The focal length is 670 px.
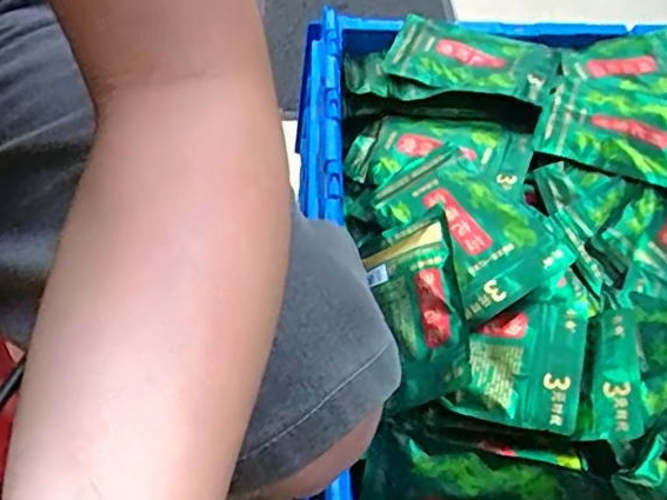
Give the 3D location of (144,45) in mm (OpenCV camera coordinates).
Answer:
(-64, -69, 226)

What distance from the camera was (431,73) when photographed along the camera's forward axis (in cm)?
61.7

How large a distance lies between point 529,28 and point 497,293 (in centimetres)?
31.1

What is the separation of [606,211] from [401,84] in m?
0.212

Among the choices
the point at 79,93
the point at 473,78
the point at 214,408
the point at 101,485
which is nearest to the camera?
the point at 101,485

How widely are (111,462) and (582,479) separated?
1.096 feet

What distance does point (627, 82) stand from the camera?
2.008 ft

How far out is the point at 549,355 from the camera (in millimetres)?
456

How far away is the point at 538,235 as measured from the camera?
0.498 m

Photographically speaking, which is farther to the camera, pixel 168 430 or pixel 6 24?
pixel 6 24

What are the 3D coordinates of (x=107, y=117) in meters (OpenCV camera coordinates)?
(-0.078, -0.046, 0.231)

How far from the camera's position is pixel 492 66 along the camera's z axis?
61.3 centimetres

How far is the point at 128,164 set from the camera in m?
0.223

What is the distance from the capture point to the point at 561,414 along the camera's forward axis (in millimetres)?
425

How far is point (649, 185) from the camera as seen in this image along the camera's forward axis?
55.7cm

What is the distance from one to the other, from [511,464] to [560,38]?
1.404ft

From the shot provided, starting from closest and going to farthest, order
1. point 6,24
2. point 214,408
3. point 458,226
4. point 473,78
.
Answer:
1. point 214,408
2. point 6,24
3. point 458,226
4. point 473,78

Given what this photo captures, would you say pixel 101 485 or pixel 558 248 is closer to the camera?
pixel 101 485

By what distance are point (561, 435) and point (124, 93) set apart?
0.342 meters

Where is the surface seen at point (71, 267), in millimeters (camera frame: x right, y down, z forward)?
(-84, 6, 214)

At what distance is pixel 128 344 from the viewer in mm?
184

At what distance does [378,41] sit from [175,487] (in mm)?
570

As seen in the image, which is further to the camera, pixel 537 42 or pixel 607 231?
pixel 537 42
